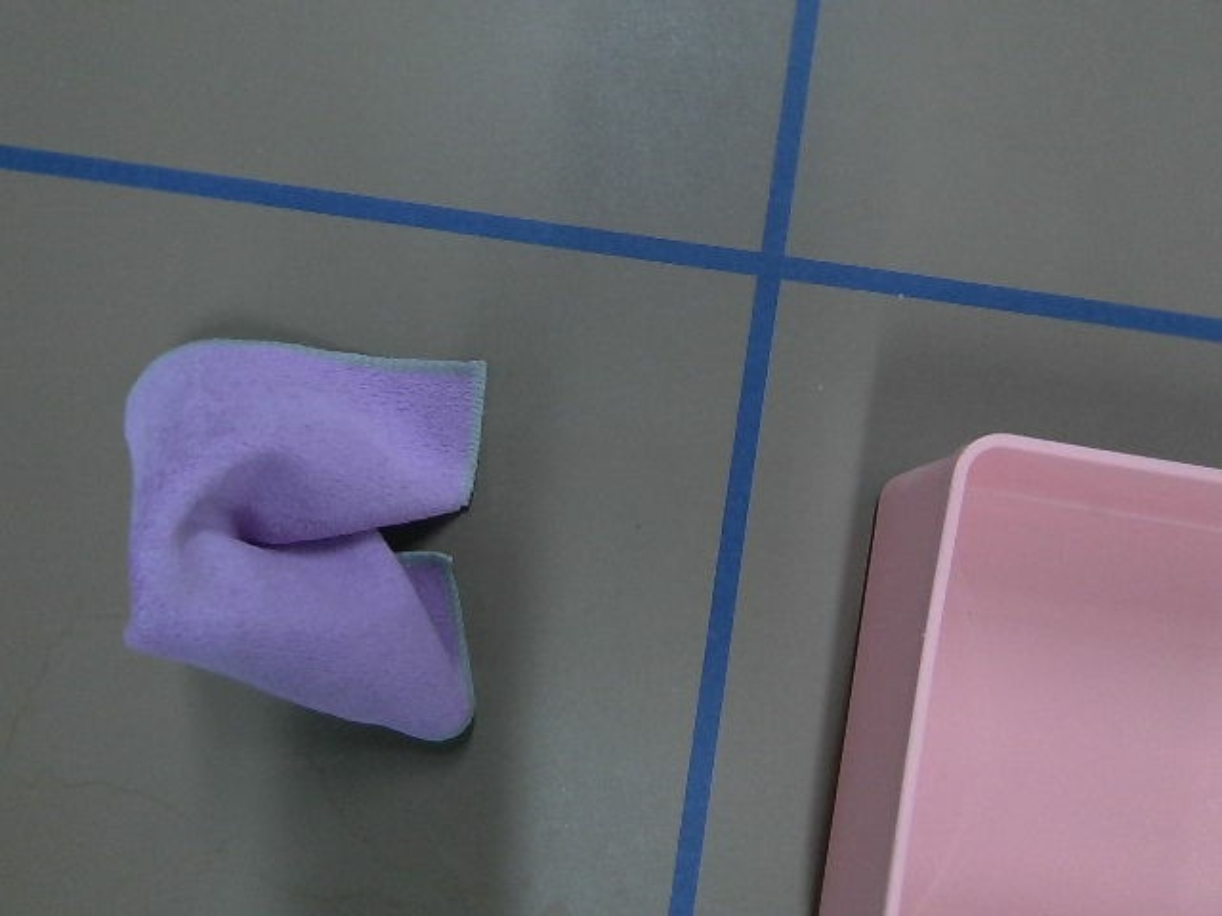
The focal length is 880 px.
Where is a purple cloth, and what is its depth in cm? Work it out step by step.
Location: (296, 537)
Opposite edges: (293, 701), (307, 348)
Apparent size = √((307 - 293)² + (701 - 348)²) = 353 px
Real size ≈ 14.0 cm
Distance = focal length × real size / apparent size = 880 × 14.0 / 353 = 34.9 cm
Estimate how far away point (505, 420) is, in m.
0.378
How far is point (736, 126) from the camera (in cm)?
38.4
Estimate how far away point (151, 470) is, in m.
0.279
